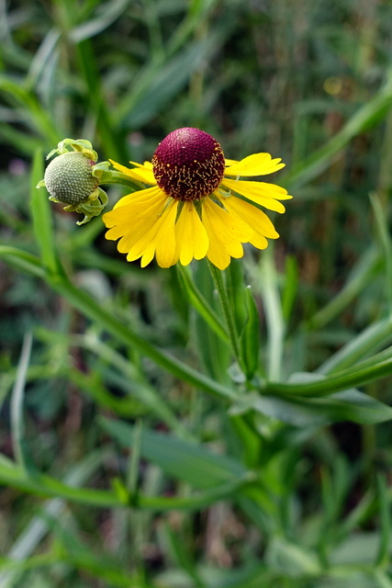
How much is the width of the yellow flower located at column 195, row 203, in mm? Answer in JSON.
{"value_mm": 32}

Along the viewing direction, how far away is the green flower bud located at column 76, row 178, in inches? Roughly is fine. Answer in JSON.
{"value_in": 6}

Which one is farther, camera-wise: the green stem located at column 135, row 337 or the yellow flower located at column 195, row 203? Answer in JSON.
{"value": "green stem"}

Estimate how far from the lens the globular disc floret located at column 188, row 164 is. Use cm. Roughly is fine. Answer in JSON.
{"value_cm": 16}

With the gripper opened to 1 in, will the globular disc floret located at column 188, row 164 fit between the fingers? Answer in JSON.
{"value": true}

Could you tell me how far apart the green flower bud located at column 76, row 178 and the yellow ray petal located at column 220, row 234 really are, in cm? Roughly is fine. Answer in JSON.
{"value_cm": 3}

